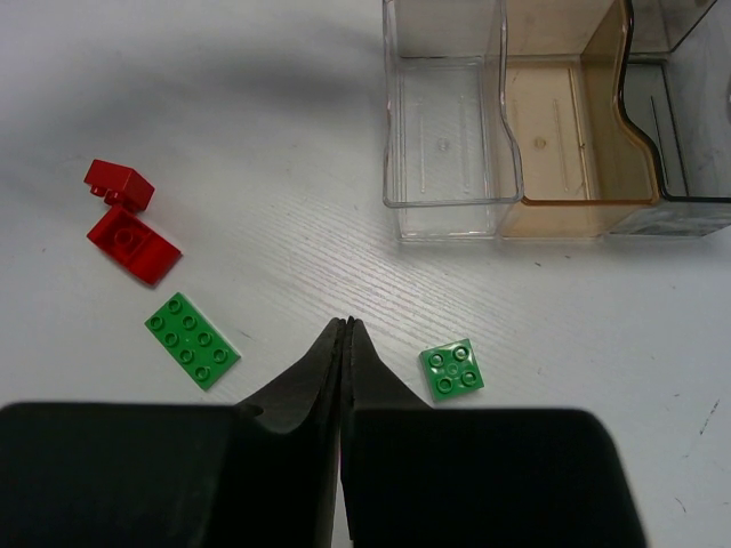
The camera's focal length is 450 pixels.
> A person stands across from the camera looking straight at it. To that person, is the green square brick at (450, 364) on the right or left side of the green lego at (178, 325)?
Left.
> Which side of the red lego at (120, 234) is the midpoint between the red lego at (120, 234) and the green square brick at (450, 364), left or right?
Right.
